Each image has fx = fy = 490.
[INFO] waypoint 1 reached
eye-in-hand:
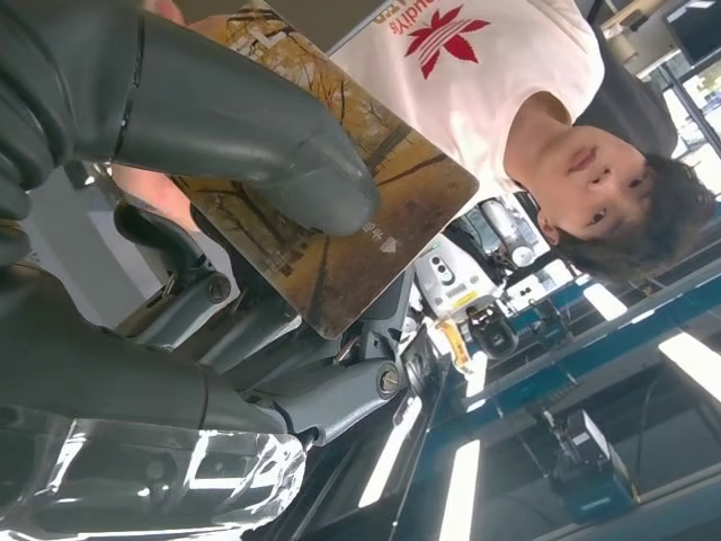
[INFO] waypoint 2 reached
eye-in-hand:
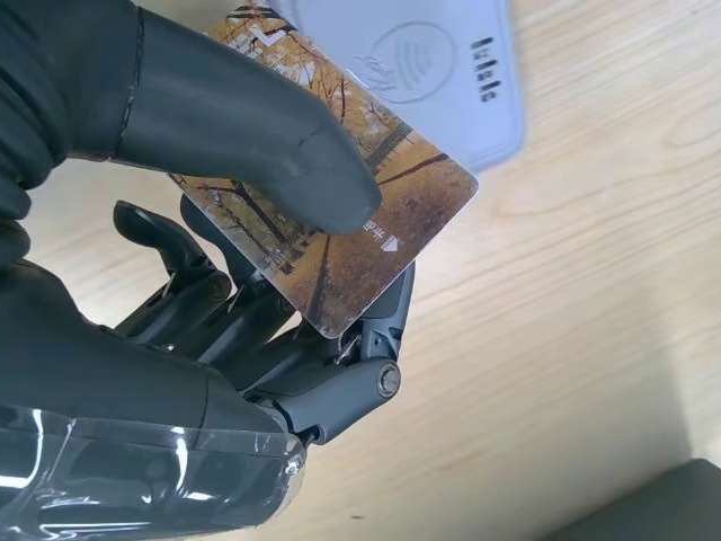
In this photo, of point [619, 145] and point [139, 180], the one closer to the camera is point [139, 180].
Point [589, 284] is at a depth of 0.28 m.
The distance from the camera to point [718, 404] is 0.35 m.
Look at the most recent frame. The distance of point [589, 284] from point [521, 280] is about 0.05 m.
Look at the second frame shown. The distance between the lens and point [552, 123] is 0.23 m.
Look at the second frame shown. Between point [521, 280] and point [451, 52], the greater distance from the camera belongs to point [521, 280].
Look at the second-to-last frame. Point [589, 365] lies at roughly 2.82 m from the camera.
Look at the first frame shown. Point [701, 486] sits 1.64 m from the camera.
